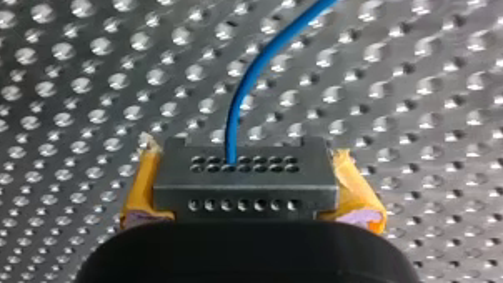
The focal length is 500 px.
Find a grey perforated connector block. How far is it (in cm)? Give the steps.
Pixel: (278, 187)
Endpoints: (155, 178), (335, 178)
Size in pixels = 335 − 155 = 180 px
Actual size ≈ 4.0 cm
Depth = focal length × actual size / size in pixels = 500 × 4.0 / 180 = 11.1 cm
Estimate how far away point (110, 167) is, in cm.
28.1
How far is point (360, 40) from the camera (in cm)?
20.9
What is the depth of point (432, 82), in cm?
21.6
